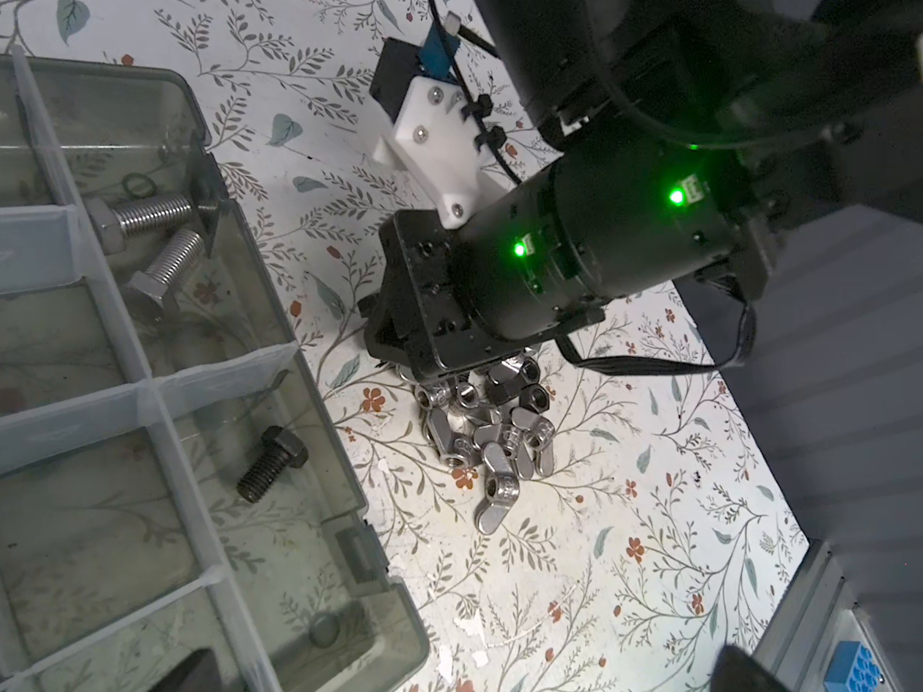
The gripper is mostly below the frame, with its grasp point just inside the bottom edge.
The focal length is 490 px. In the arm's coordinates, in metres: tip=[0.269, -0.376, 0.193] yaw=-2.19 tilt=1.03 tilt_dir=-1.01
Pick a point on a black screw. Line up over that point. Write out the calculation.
Black screw: pixel (271, 462)
Where the gripper would land: (256, 666)
Gap right in the image ≈ -0.012 m (measured parallel to the ground, though from here the point appears right of the landing spot)
Gap up in the image ≈ 0.084 m
Image right, in the arm's axes = (cos(yaw), sin(yaw)) = (cos(-2.19), sin(-2.19)) = (-0.580, -0.814)
Image up, in the arm's axes = (-sin(yaw), cos(yaw)) = (0.814, -0.580)
Move = gap right · image right + gap up · image up = -0.012 · (-0.580, -0.814) + 0.084 · (0.814, -0.580) = (0.075, -0.039) m
New position = tip + move = (0.269, -0.376) + (0.075, -0.039) = (0.344, -0.415) m
Distance to move = √(0.075² + (-0.039)²) = 0.085 m
Lined up before the move (within 0.02 m)? 0.085 ≥ 0.02, so no
